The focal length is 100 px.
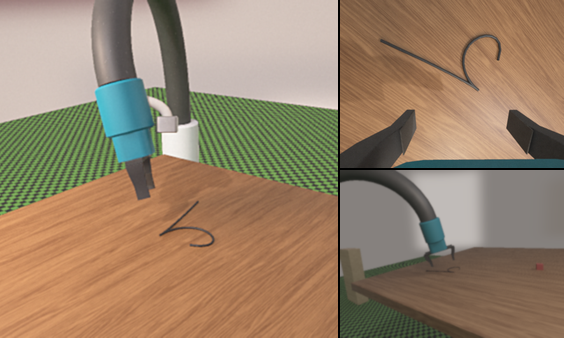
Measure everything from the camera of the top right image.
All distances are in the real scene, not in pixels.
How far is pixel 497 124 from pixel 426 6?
0.179 metres

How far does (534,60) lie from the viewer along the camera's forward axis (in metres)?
0.163

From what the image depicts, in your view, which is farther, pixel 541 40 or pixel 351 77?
pixel 541 40

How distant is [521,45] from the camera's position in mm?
156

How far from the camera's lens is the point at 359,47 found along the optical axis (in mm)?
105

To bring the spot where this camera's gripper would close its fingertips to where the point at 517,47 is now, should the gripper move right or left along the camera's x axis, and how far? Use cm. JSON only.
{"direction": "right", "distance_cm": 8.9}

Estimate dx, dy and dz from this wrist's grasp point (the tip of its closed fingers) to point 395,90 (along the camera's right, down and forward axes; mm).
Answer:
(-71, -21, 30)

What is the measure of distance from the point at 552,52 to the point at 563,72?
4.2cm

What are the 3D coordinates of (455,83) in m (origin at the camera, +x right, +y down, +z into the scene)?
(0.005, -0.001, 0.132)

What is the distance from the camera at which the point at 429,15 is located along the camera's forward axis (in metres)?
0.121

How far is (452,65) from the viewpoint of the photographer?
0.427 ft

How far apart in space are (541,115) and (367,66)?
0.254 meters

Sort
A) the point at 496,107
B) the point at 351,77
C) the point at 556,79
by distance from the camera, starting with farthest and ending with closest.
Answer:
the point at 556,79
the point at 496,107
the point at 351,77

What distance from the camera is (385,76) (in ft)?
0.367

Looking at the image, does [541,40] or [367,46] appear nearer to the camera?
[367,46]

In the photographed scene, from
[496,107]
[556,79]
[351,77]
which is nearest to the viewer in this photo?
[351,77]

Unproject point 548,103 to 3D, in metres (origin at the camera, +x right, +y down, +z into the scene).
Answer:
(0.162, 0.033, 0.174)

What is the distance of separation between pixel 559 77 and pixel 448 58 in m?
0.197

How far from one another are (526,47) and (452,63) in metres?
0.120

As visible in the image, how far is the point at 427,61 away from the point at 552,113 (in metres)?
0.223

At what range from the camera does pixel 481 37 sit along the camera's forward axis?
0.446 ft

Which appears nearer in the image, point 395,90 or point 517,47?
point 395,90

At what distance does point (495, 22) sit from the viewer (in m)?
0.143

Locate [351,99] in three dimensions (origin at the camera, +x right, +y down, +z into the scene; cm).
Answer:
(-10.2, 1.6, 10.5)

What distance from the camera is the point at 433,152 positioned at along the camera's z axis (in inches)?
5.06

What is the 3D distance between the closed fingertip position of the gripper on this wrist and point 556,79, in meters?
0.196
